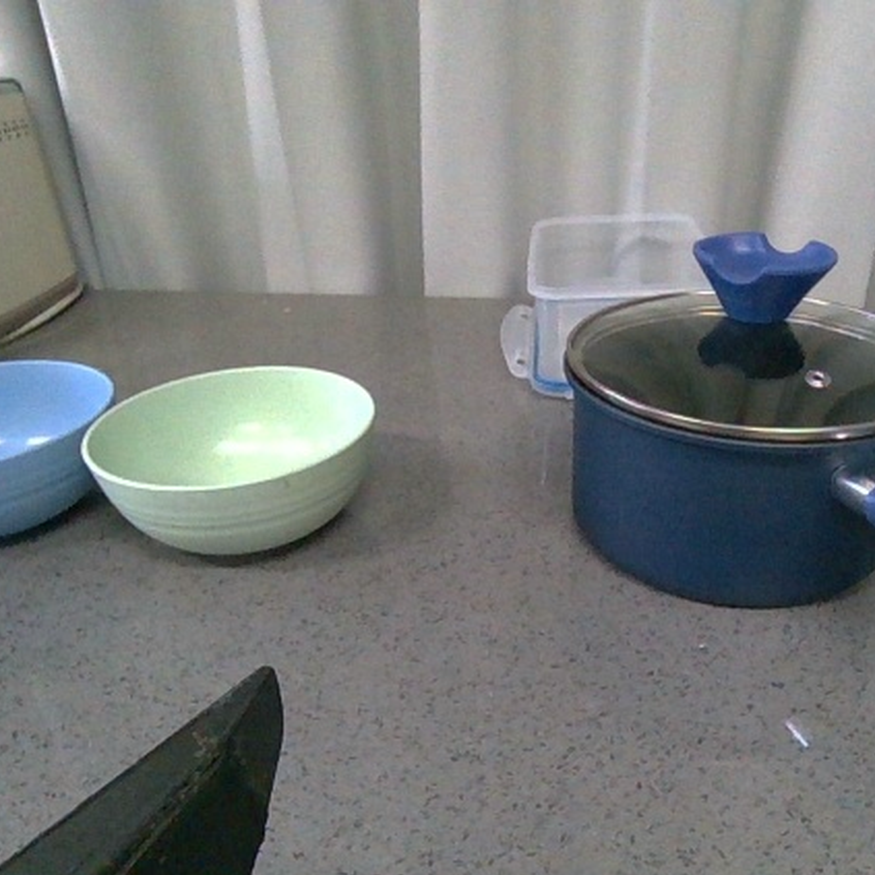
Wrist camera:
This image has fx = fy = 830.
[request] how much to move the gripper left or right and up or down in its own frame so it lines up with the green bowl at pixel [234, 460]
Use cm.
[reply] left: 17, down: 13
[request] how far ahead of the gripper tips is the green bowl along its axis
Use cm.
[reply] 33
